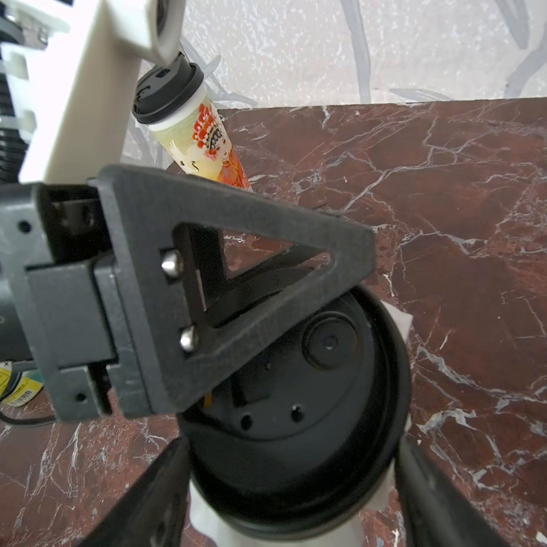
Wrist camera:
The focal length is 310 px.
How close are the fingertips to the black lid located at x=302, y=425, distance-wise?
Around 0.8 cm to the black lid located at x=302, y=425.
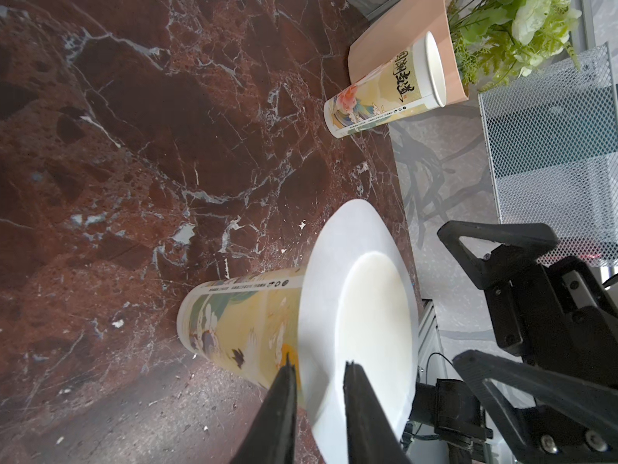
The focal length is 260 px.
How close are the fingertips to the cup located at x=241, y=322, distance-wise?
Around 7.4 cm to the cup located at x=241, y=322.
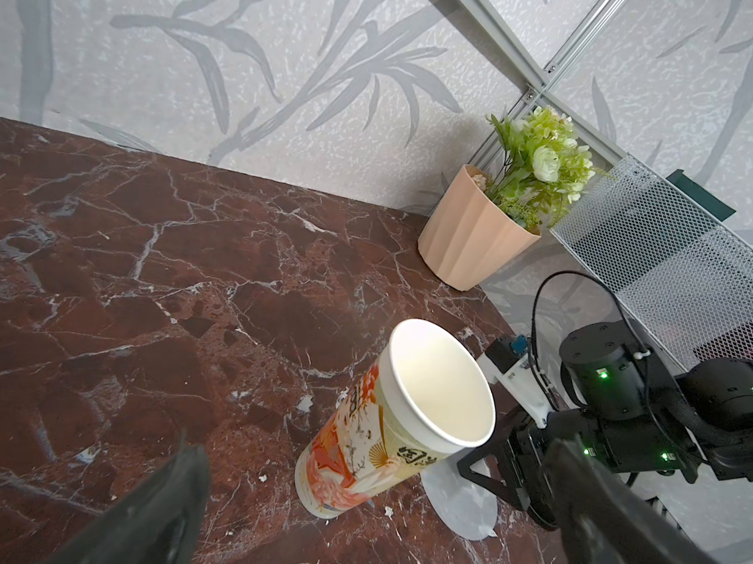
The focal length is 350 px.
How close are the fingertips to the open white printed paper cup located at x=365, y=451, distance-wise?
Around 15.6 cm to the open white printed paper cup located at x=365, y=451.
